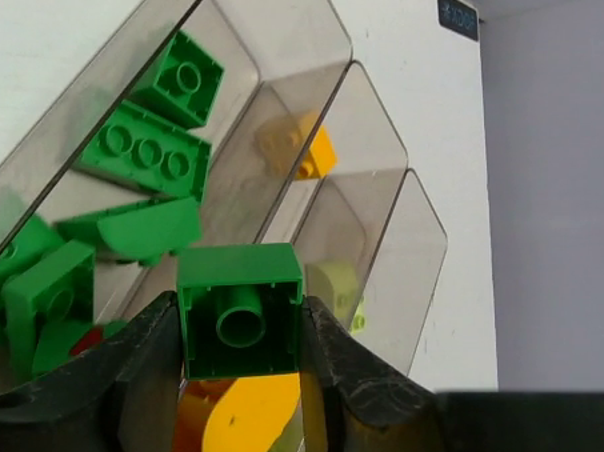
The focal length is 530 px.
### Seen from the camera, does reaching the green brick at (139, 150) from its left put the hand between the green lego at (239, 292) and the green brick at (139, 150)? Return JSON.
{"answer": "no"}

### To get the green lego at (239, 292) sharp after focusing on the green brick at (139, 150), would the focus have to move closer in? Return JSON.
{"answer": "yes"}

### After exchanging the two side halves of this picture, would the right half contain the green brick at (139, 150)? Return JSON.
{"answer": "yes"}

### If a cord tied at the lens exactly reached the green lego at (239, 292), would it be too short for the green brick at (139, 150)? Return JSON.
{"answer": "yes"}

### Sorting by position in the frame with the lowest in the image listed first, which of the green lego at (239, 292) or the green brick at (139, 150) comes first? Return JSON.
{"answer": "the green lego"}

